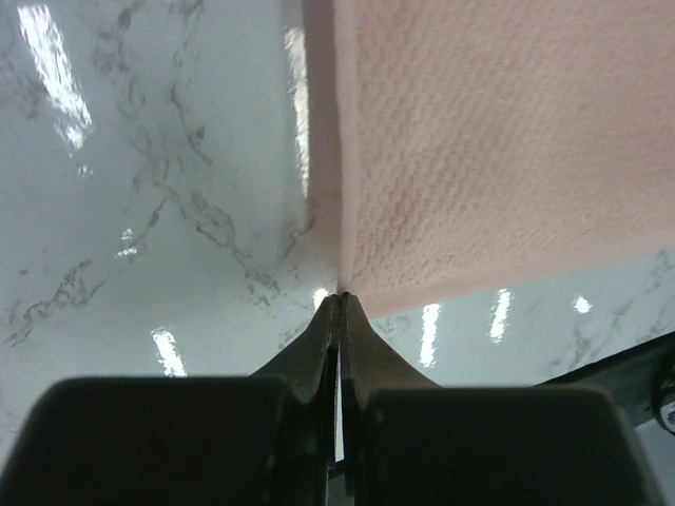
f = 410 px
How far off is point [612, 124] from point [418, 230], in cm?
about 9.9 centimeters
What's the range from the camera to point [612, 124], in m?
about 0.177 meters
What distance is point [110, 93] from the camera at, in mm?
about 111 millimeters
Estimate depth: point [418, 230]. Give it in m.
about 0.164 meters
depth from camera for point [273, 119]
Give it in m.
about 0.130 meters
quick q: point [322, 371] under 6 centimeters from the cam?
no
